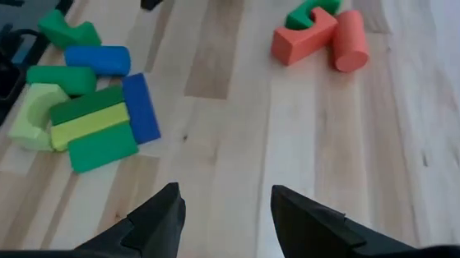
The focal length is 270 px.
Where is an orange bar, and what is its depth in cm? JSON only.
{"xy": [295, 43], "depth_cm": 26.3}
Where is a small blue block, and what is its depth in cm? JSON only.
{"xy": [106, 58], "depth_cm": 28.0}
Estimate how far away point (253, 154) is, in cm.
24.6
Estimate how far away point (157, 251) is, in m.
0.070
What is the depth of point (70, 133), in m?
0.253
